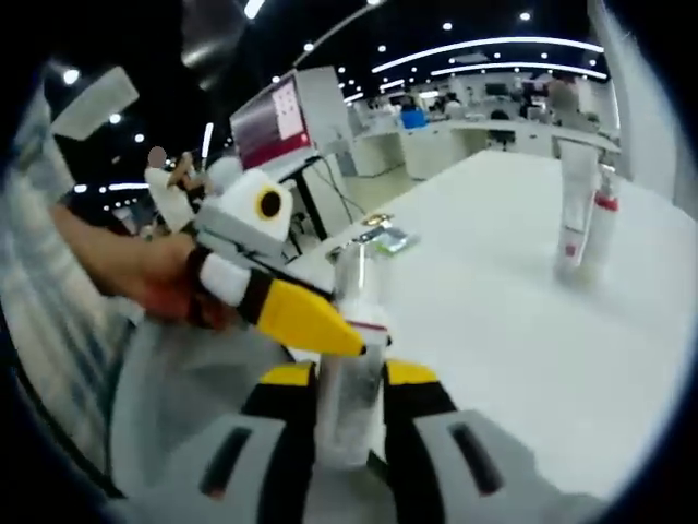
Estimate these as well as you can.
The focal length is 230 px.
Measured from the camera, is the spot at pixel <315, 126> farther than the spot at pixel <290, 144>? Answer yes or no.

yes

Compare the depth of the spot at pixel <352, 109> and the spot at pixel <329, 82>; which is closer to the camera?

The spot at pixel <329, 82> is closer.

Need the closer of the spot at pixel <497, 305> and the spot at pixel <211, 335> to the camera.

It looks like the spot at pixel <497, 305> is nearer.

